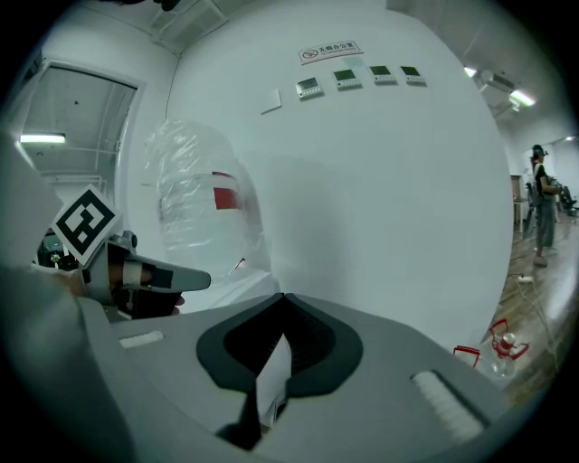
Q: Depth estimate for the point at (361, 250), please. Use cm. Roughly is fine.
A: approx. 37 cm
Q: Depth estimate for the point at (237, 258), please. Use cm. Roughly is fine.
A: approx. 37 cm
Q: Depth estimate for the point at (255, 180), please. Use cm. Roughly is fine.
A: approx. 45 cm
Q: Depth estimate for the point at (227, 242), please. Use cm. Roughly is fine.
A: approx. 33 cm
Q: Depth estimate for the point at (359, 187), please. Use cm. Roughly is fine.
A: approx. 35 cm
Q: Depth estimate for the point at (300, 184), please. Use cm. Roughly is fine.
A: approx. 40 cm
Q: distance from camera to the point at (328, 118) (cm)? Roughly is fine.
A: approx. 35 cm
